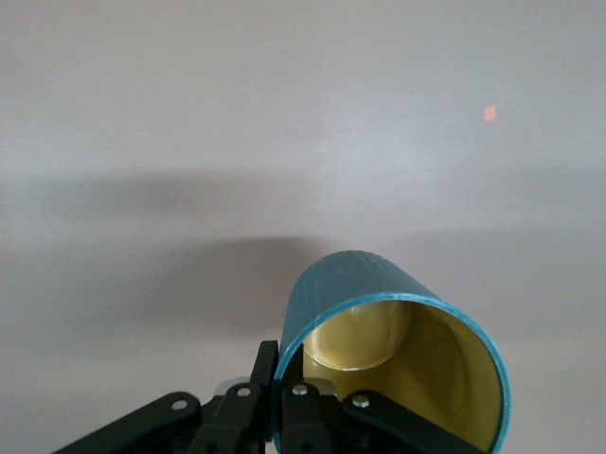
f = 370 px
I need the actual distance from the cup at column 397, row 350 to the spot at pixel column 298, row 124, not the on-screen one. (Unit: mm) -> 180
How far from the camera would you say the cup at column 397, row 350 is in mm? -> 212
Give me the depth of the spot at pixel column 283, row 409. (Unit: mm) -> 108
Where along the depth axis is the spot at pixel column 549, row 401, counting from the camera in mm? -> 333
Say the depth of the spot at pixel column 21, row 66. (Unit: mm) -> 270
how far away is the spot at pixel column 311, row 185 from the camera in this shot
(Unit: mm) -> 294
Could you check if the spot at pixel column 298, row 124 is closer to the camera than 600 millimeters? -> Yes
